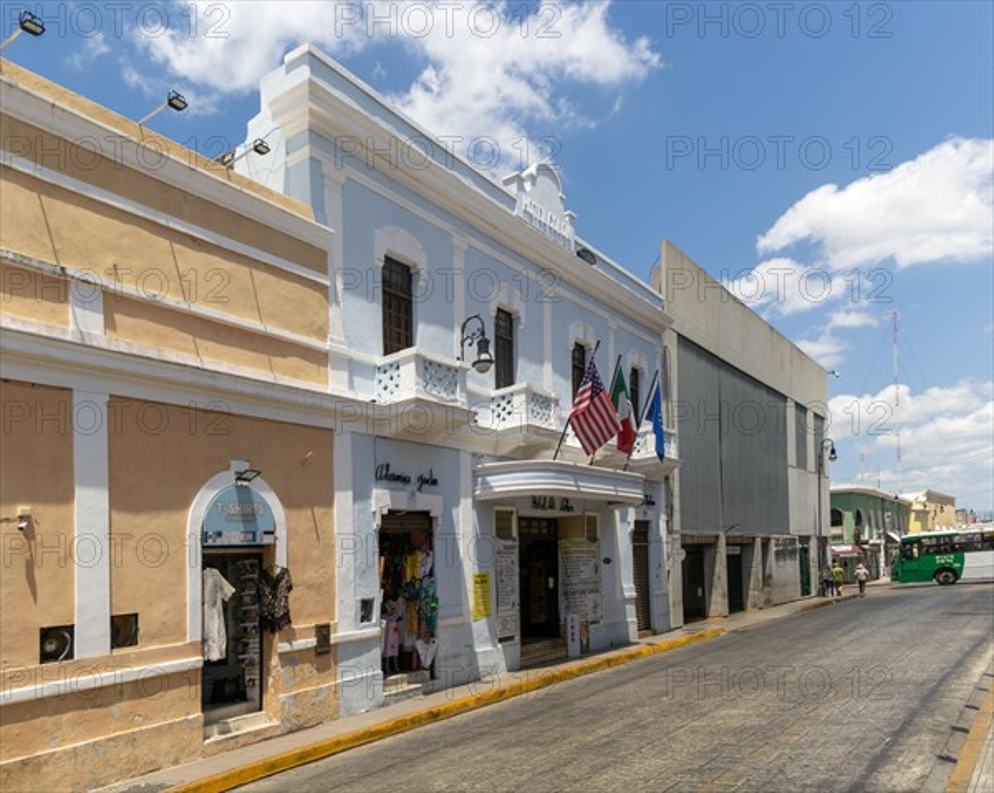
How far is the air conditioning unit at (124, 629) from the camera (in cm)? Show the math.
Endpoints: (124, 614), (124, 648)
Physical size ≈ 37.7 cm
Apparent size = 648 − 614 = 34 px
Focal length ≈ 900 px
Depth = focal length × physical size ÷ apparent size = 900 × 37.7 ÷ 34 = 997.9 cm
